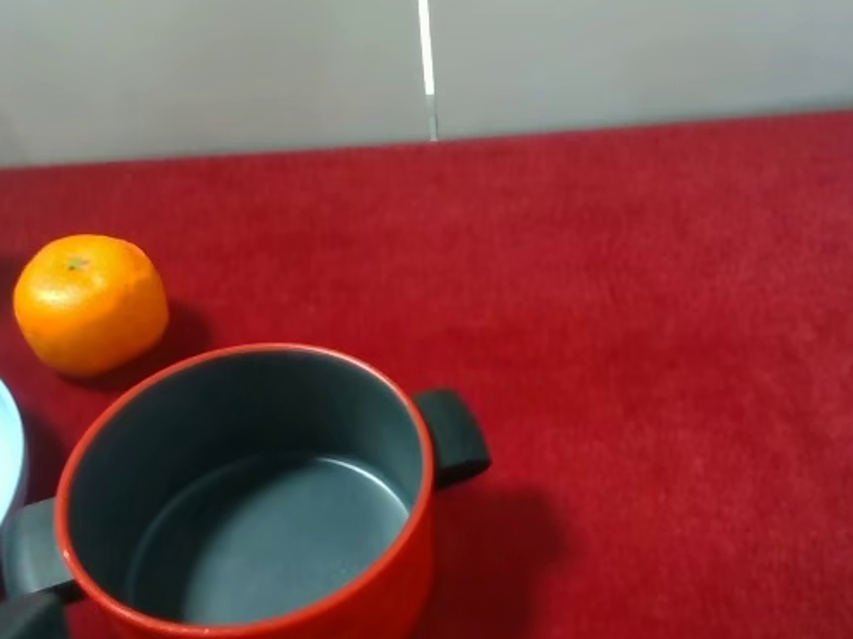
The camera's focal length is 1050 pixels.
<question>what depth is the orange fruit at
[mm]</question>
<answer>512 mm.</answer>
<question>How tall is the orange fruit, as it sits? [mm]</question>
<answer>54 mm.</answer>
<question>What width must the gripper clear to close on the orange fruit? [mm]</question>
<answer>71 mm.</answer>
